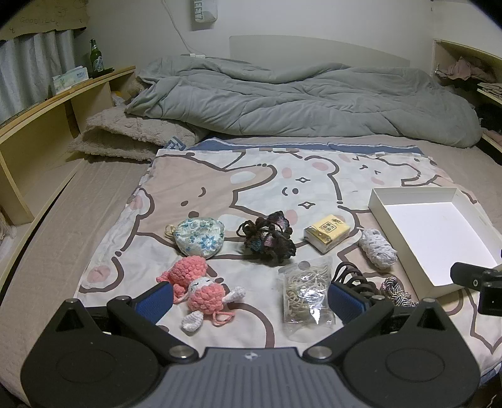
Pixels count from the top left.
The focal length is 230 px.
On a slide of this picture viewed from its printed side, which way from the pink crochet doll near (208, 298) is the green bottle near (96, 60), left or right?
(A) left
(B) right
A
To shrink the gap between the green bottle near (96, 60) and the yellow tissue pack, which way in the picture should the green bottle near (96, 60) be slid, right or left?
(A) right
(B) left
A
To crop the yellow tissue pack out of the photo while keeping the green bottle near (96, 60), which edge should you trim from: bottom or top?
(A) top
(B) bottom
B
Cropping slivers off the image's upper edge, which object is lost sooner, the pink crochet doll or the yellow tissue pack?
(A) the yellow tissue pack
(B) the pink crochet doll
A
If the arm picks up objects in order from the right of the image to the left, which does it grab first, the yellow tissue pack or the pink crochet doll?
(A) the pink crochet doll
(B) the yellow tissue pack
B
Switching sharp focus from the pink crochet doll to the green bottle near (96, 60), should the focus distance move nearer or farther?
(A) farther
(B) nearer
A
